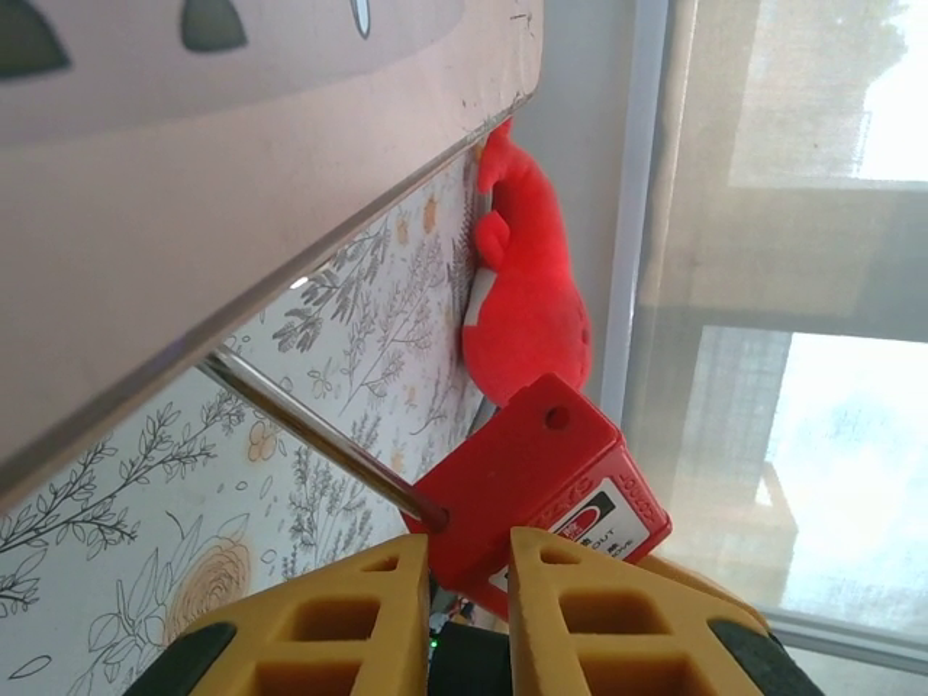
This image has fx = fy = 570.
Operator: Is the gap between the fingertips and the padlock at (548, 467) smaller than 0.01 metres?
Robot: No.
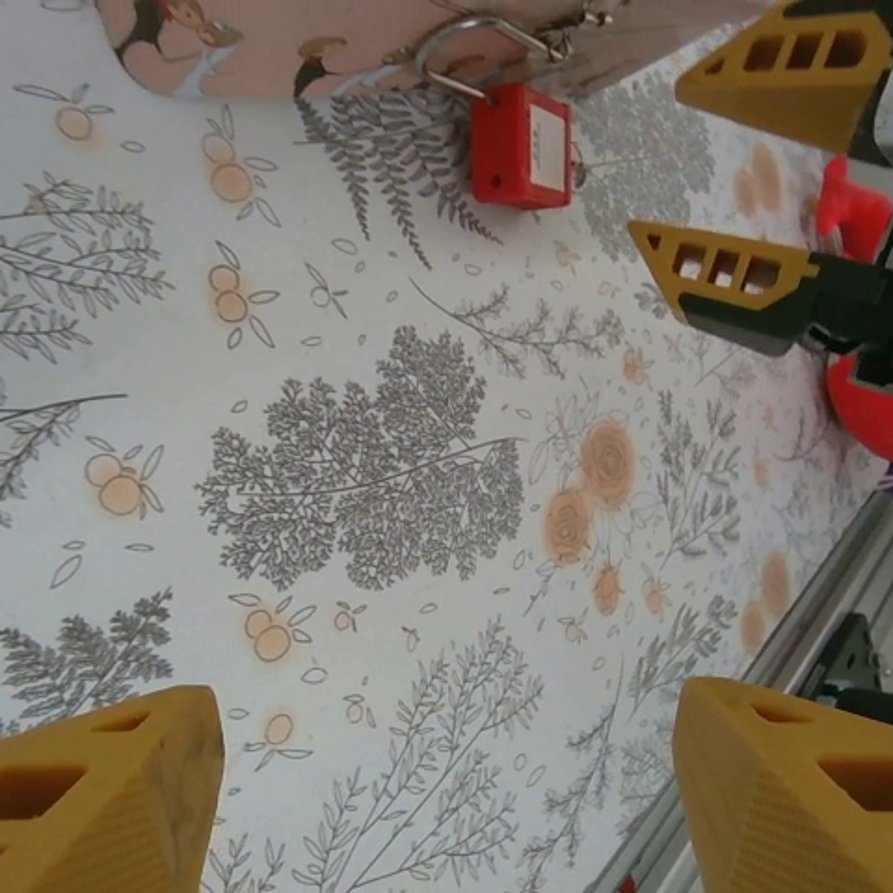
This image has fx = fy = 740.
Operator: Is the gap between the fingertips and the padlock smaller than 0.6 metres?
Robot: Yes.
